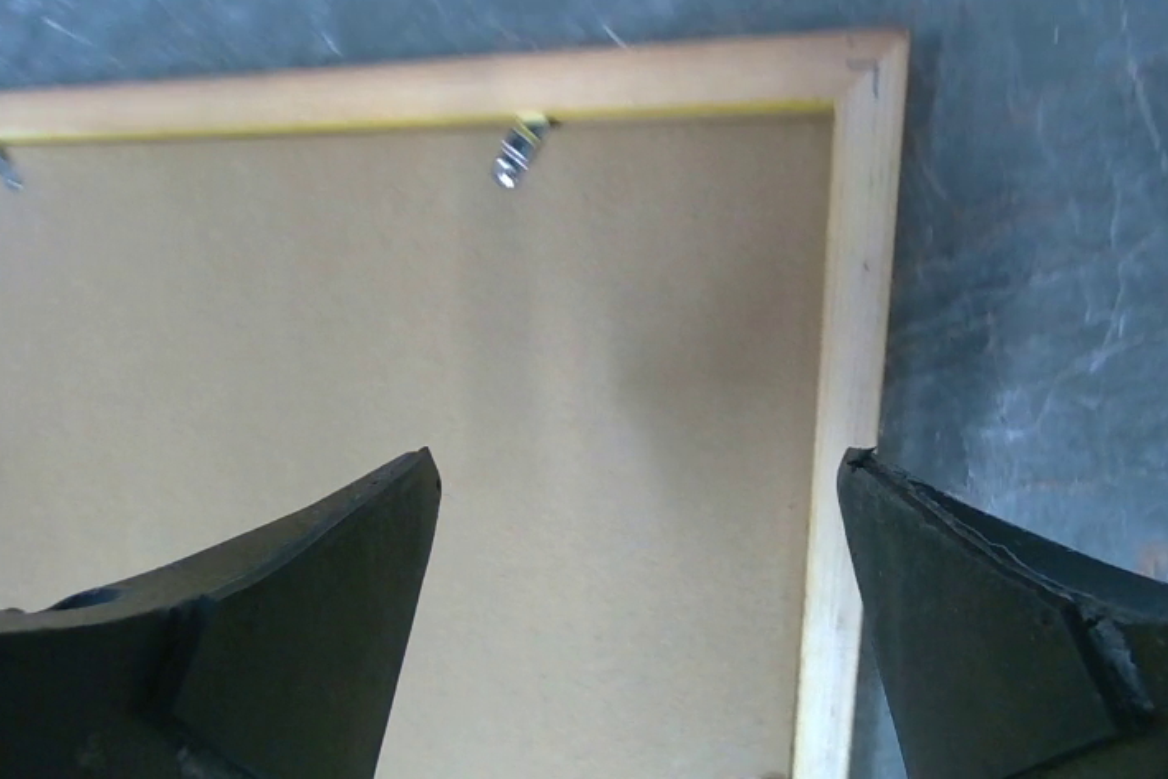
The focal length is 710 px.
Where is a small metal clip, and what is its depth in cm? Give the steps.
Location: (527, 132)
Edges: (500, 183), (534, 117)
Apparent size = √((534 − 500)² + (183 − 117)²) = 74 px
Actual size ≈ 2.1 cm
Distance from the camera = focal length × actual size ÷ apparent size = 710 × 2.1 ÷ 74 = 20.1 cm
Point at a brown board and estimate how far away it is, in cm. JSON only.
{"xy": [256, 313], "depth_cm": 24.7}
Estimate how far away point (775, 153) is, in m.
0.186
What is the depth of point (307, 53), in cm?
22.2
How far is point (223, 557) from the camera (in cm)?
8.9
